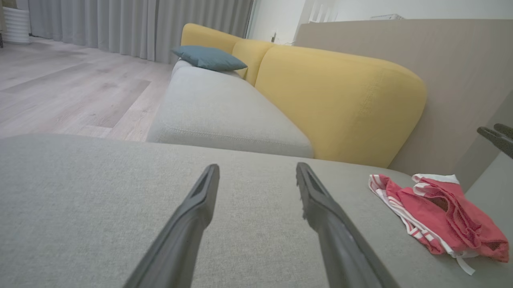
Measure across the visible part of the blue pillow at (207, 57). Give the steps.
Physical span ≈ 63.9 cm
Edge pixels: (172, 51), (246, 65)
Span in the image = √((246 − 172)² + (65 − 51)²) = 75 px
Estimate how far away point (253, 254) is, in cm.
21.8
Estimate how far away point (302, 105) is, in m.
0.905
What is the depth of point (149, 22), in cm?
287.7
